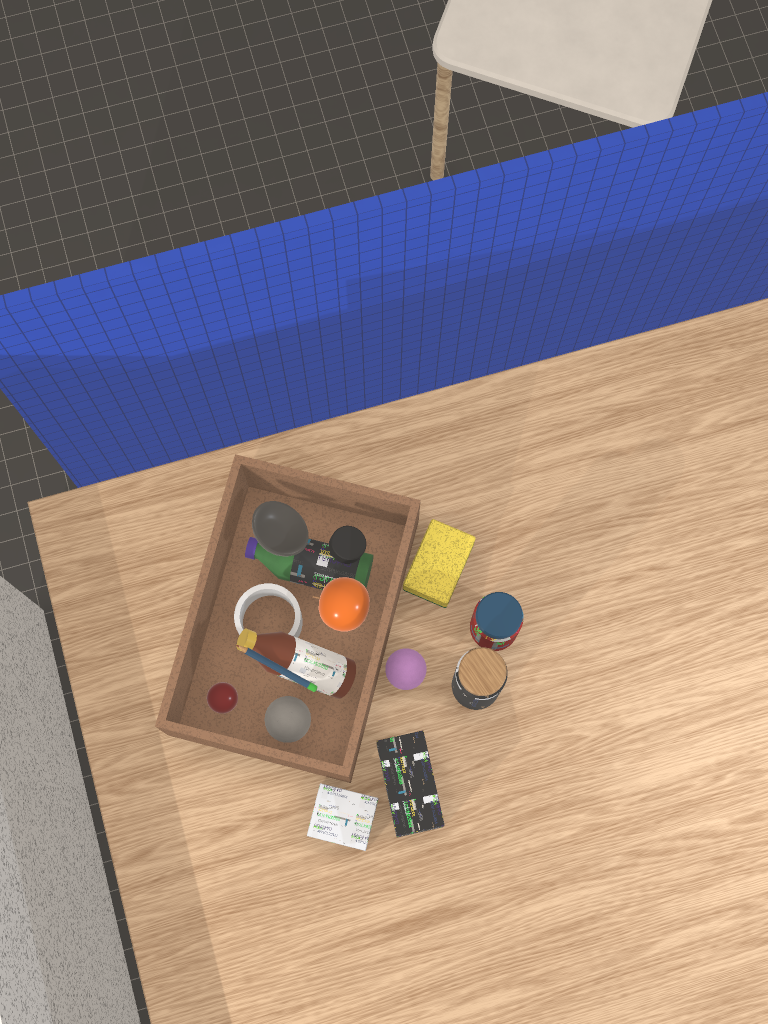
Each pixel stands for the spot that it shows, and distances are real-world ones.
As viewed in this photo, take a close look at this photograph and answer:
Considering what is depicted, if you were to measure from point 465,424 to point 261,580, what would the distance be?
0.372 metres

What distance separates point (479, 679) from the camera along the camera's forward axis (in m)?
1.855

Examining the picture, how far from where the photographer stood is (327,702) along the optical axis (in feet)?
6.543

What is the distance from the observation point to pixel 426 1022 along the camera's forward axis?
6.212ft

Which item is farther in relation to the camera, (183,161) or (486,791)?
(183,161)

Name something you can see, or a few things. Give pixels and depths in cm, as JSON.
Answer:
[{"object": "bottle", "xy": [303, 660], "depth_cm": 191.8}, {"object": "ball", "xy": [287, 719], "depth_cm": 192.6}]

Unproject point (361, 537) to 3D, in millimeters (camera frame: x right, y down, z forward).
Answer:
(-31, 35, 1971)

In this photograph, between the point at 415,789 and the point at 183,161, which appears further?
the point at 183,161

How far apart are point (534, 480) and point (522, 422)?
89 mm

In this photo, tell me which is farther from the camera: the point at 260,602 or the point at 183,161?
the point at 183,161

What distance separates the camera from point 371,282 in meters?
2.190

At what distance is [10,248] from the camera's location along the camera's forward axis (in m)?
2.924

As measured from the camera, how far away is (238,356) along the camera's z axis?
232.2cm

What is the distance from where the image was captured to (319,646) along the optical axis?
1.959m

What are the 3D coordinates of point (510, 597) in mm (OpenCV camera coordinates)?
(169, 114, 1927)

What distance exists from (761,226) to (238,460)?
3.433 ft

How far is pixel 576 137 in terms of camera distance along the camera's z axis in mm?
2986

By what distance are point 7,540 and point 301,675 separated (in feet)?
3.485
